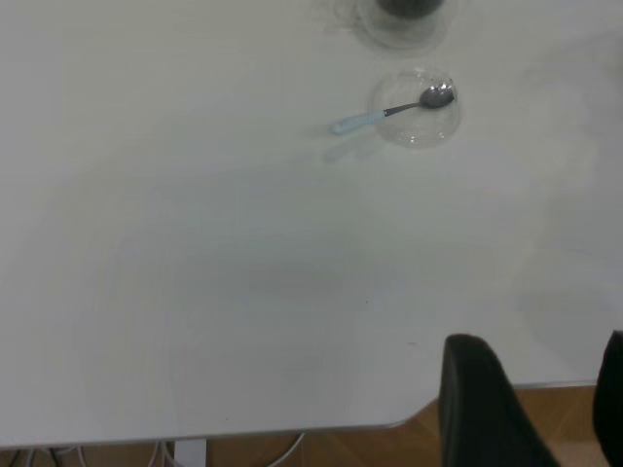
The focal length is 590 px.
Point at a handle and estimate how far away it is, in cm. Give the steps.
Position in the image: (351, 124)
Endpoints: (332, 130), (384, 113)
Span in pixels = √((384 − 332)² + (130 − 113)²) = 55 px
True span ≈ 5.1 cm
Depth = focal length × true span ÷ span in pixels = 590 × 5.1 ÷ 55 = 54.7 cm
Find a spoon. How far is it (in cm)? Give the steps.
Position in the image: (435, 97)
Endpoints: (332, 131), (453, 91)
Span in pixels = √((453 − 332)² + (131 − 91)²) = 127 px
True span ≈ 12.3 cm
Depth = focal length × true span ÷ span in pixels = 590 × 12.3 ÷ 127 = 57.1 cm
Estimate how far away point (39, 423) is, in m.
0.438
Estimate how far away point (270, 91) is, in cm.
56.8
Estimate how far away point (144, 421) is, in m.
0.440
